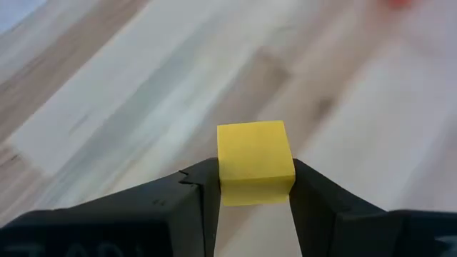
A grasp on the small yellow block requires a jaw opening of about 3.1 cm.
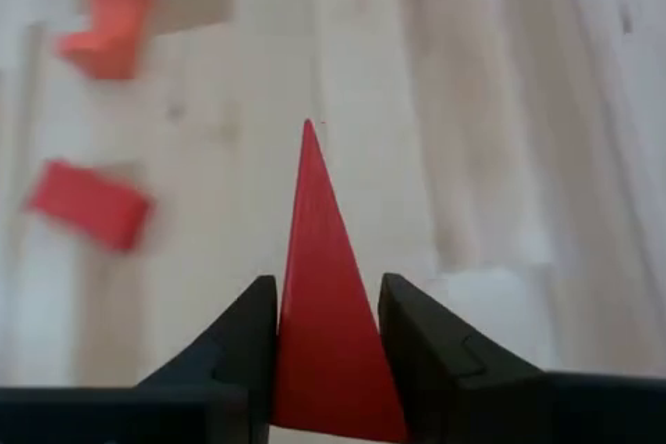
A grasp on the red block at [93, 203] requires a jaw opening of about 2.8 cm.
